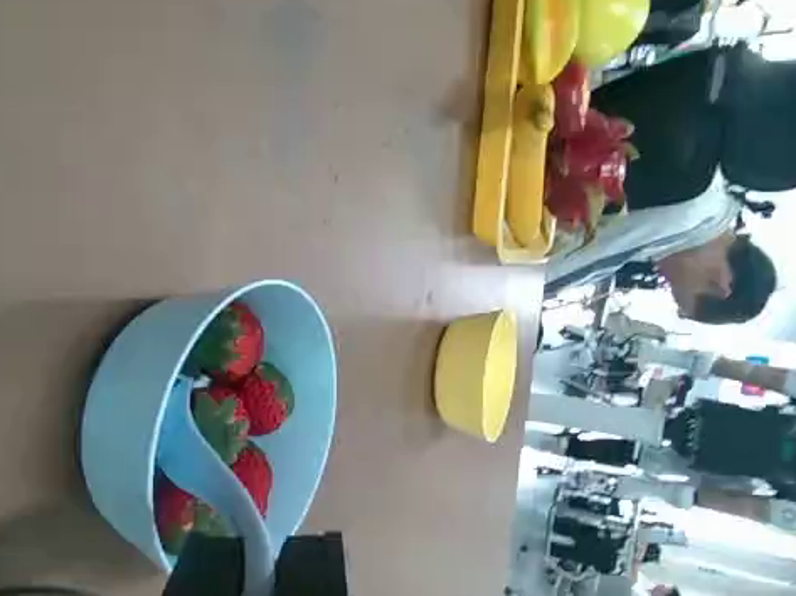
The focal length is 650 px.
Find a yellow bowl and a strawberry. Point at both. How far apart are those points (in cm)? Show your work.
Yellow bowl: at (478, 345), depth ~ 53.2 cm
Strawberry: at (265, 391), depth ~ 27.0 cm
Gap across the image ~ 16.0 cm
Depth gap = 53.2 - 27.0 = 26.2 cm
Distance = sqrt(gap across the image**2 + depth gap**2) = sqrt(16.0**2 + 26.2**2) = 30.7 cm
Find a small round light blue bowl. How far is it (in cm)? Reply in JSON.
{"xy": [138, 428], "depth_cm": 20.0}
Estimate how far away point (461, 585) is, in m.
0.748
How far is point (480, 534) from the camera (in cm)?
80.0
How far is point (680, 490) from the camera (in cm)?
223.8
